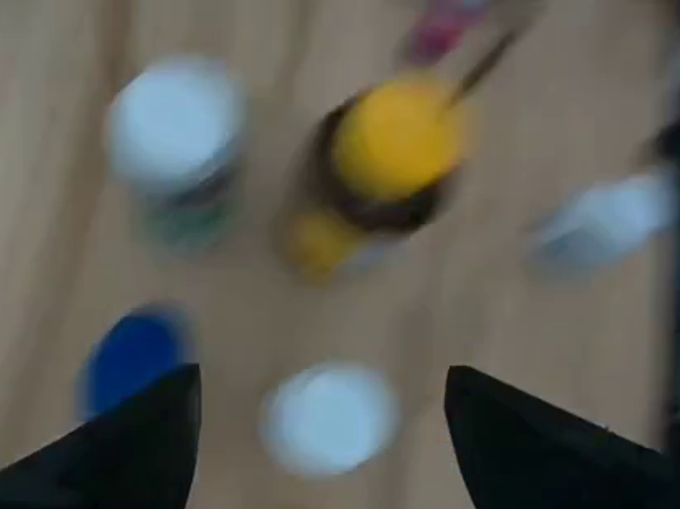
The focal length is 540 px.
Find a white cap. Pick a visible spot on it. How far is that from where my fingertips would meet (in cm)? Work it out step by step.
Where the fingertips would meet: pixel (331, 394), depth ≈ 11.0 cm
White cap: pixel (331, 412), depth ≈ 23.3 cm
Ahead = object depth - fingertip depth = 23.3 - 11.0 = 12.3 cm
Right of the fingertips ≈ 1.2 cm
Down from the fingertips ≈ 2.9 cm
Straight-line distance = sqrt(ahead^2 + right^2 + down^2) = sqrt(12.3^2 + 1.2^2 + 2.9^2) = 12.7 cm
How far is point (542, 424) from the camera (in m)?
0.077
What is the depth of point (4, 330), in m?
0.349
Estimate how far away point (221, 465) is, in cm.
31.3
